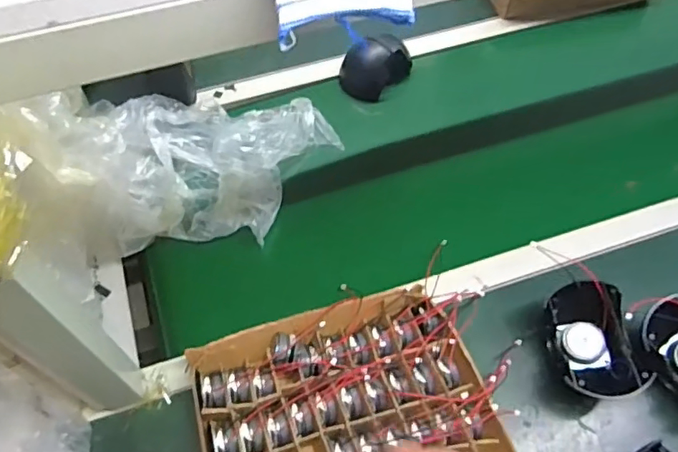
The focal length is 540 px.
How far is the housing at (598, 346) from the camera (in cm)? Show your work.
Endpoints: (568, 283), (614, 399)
True span ≈ 14.8 cm
Apparent span = √((614 - 568)² + (399 - 283)²) = 125 px
Depth = focal length × true span / apparent span = 540 × 14.8 / 125 = 63.9 cm
